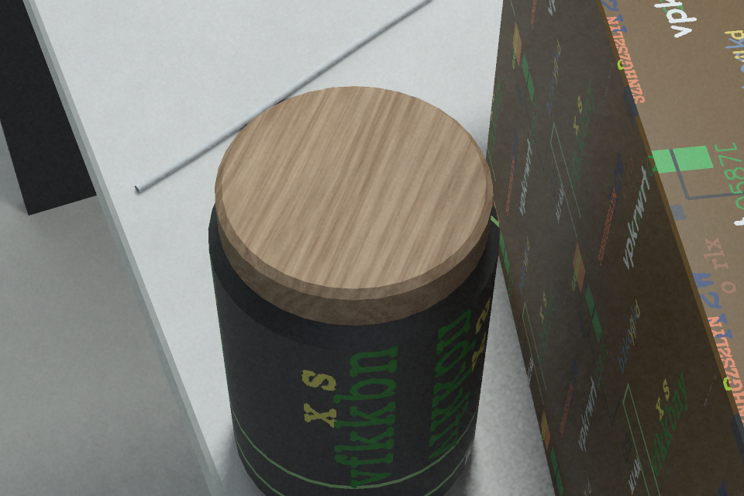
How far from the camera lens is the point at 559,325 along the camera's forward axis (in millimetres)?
423

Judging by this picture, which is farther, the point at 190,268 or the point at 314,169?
the point at 190,268

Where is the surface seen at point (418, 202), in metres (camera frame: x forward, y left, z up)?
(0.366, -0.012, 0.012)

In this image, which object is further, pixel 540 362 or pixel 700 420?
pixel 540 362

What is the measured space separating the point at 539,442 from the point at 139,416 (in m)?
0.831

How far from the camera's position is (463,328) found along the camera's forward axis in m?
0.376

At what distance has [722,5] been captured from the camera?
1.123 feet

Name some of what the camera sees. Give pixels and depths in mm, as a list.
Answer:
- jar [353, 293]: 349 mm

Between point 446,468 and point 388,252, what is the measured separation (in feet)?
0.343

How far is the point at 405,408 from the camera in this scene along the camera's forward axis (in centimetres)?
38.9

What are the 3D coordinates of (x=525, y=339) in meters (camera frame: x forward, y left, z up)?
(0.477, -0.052, -0.031)

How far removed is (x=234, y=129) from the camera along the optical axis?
0.547 meters

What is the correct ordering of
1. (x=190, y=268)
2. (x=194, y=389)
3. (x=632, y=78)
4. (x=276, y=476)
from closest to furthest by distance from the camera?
(x=632, y=78) < (x=276, y=476) < (x=194, y=389) < (x=190, y=268)

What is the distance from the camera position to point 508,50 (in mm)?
457

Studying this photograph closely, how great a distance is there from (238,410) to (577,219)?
0.384ft

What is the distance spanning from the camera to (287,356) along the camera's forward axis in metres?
0.371

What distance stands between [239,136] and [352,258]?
0.167 ft

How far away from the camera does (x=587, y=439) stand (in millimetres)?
400
